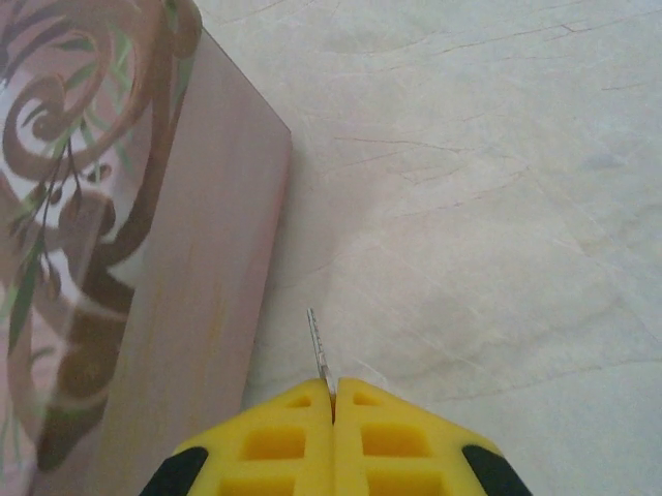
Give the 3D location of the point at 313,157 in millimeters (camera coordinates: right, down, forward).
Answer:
(-6, -43, 190)

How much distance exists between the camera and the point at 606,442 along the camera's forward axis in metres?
0.143

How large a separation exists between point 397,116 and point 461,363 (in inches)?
4.31

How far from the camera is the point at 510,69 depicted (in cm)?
17.3

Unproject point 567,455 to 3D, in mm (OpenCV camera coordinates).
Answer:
(87, 74, 145)

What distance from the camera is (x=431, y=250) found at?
0.170 metres

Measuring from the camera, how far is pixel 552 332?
153 mm

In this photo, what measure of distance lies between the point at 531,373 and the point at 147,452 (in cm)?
13.3

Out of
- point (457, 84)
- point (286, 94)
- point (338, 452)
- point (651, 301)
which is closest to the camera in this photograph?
point (338, 452)

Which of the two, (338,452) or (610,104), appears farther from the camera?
(610,104)

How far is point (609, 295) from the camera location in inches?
5.91

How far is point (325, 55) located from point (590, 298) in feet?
0.515

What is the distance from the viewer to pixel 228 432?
0.226ft

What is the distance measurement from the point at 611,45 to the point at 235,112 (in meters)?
0.155

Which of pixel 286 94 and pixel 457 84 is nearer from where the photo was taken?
pixel 457 84

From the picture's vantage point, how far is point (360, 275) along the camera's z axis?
0.176m

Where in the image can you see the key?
(318, 349)

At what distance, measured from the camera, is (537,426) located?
14.9cm
